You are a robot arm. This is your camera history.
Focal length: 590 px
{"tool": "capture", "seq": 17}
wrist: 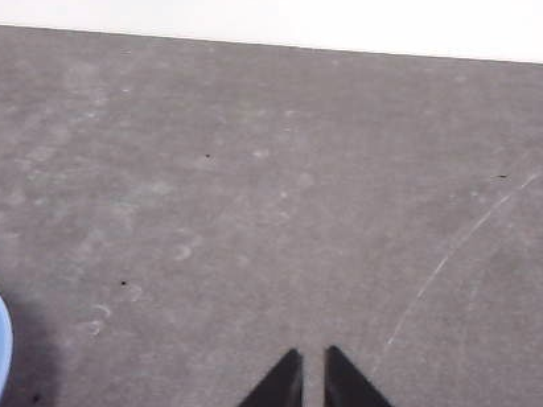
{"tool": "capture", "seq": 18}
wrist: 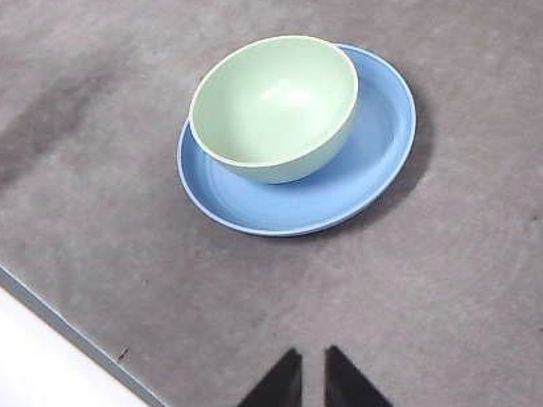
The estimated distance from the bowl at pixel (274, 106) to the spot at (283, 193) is 8.4 cm.
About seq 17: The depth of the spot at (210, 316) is 30.9 cm.
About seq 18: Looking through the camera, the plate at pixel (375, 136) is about 47.9 cm away.
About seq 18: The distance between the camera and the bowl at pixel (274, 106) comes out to 51.3 cm.
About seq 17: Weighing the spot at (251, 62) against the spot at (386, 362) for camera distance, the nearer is the spot at (386, 362).
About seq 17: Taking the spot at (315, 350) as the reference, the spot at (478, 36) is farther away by 38.7 cm.
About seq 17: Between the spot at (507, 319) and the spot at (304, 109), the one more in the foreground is the spot at (507, 319).
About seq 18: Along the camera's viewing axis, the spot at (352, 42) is 56.3 cm out.
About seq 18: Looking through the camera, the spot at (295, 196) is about 47.3 cm away.
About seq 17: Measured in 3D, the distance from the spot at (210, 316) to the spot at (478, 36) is 51.9 cm.
